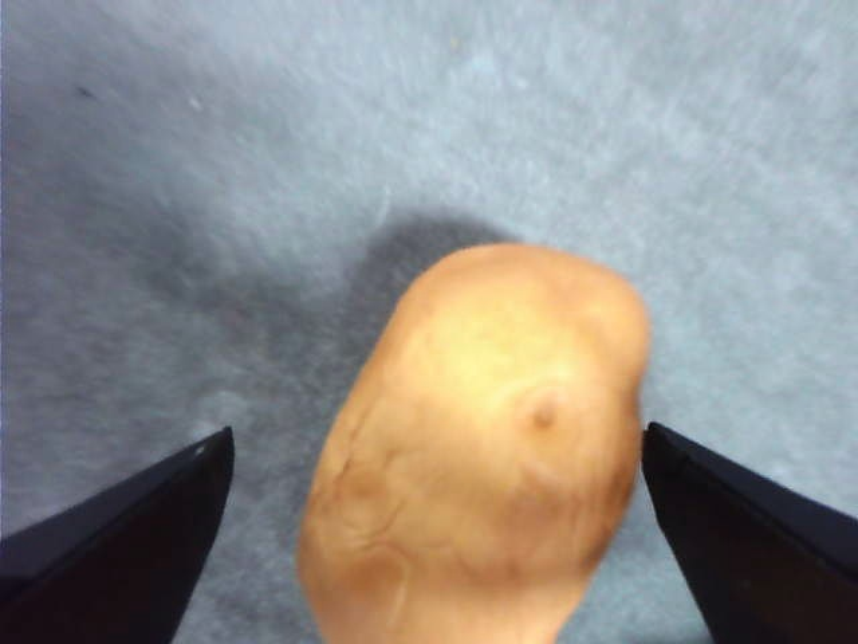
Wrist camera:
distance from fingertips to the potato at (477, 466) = 2 cm
